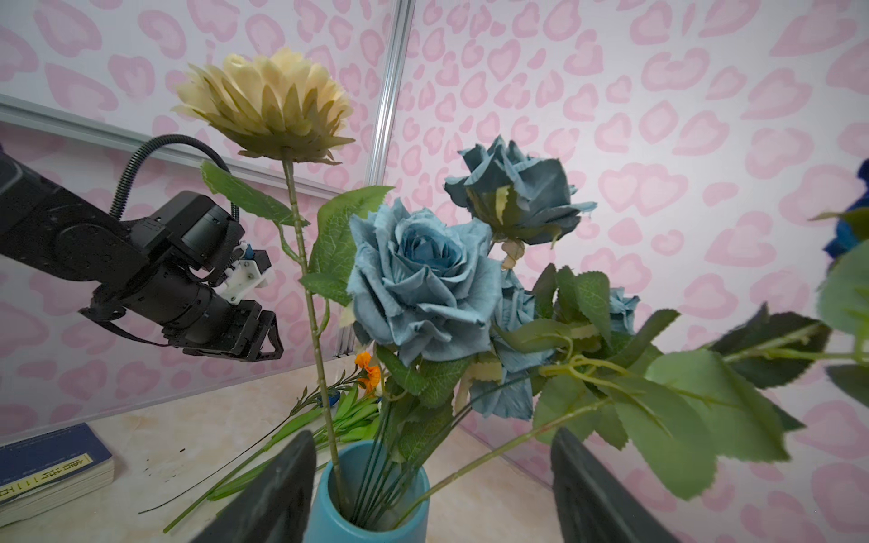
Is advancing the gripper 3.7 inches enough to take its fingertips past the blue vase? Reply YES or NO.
YES
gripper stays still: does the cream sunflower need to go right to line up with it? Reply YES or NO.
YES
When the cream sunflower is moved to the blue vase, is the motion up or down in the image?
down
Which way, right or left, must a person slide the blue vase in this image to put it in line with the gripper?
right
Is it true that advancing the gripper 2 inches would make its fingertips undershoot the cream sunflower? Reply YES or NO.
YES
